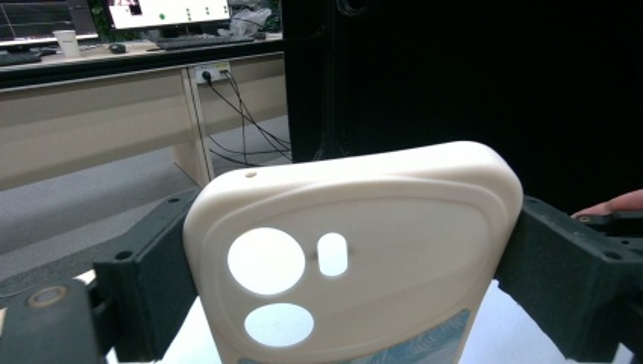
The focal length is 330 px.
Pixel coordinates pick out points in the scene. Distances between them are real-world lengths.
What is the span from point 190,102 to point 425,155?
1641 mm

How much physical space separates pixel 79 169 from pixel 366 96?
1266mm

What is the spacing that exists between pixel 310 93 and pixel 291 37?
0.24 m

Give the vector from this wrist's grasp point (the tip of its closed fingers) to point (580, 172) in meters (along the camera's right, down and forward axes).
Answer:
(0.682, -0.035, 0.755)

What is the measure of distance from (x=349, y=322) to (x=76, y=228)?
6.371ft

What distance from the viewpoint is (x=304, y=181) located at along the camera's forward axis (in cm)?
7.3

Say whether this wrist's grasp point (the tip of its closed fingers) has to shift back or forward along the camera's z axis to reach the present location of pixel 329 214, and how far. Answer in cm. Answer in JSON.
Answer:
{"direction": "back", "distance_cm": 3.9}

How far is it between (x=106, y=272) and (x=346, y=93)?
1.43 metres

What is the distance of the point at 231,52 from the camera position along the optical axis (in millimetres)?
1134

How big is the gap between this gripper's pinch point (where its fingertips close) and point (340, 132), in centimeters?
141.0

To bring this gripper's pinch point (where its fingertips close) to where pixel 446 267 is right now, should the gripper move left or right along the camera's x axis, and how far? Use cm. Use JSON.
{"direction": "right", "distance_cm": 2.3}

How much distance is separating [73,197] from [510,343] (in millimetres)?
2204

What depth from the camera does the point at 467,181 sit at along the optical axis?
0.08 metres

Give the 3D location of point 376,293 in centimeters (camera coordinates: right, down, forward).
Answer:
(1.5, 2.9, 8.6)

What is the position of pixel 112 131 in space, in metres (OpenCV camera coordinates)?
(-0.901, -0.223, 1.419)

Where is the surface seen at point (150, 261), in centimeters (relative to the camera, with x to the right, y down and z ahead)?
(-3.5, 1.6, 6.7)

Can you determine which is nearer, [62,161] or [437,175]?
[437,175]

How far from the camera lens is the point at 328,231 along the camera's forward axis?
0.253 ft

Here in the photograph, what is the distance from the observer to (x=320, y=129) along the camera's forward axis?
5.129 feet

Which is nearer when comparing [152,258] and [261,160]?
[152,258]

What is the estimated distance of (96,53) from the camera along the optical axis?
1.34 metres

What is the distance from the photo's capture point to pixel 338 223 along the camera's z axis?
7.6 centimetres

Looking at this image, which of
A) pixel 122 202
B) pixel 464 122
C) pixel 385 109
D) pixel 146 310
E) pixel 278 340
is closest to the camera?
pixel 146 310

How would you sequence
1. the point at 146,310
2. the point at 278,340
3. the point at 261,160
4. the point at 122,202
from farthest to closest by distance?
the point at 261,160 > the point at 122,202 > the point at 278,340 > the point at 146,310

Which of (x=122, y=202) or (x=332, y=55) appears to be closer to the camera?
(x=332, y=55)

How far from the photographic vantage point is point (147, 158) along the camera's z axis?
2241 mm

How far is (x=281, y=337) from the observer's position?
9.0 cm
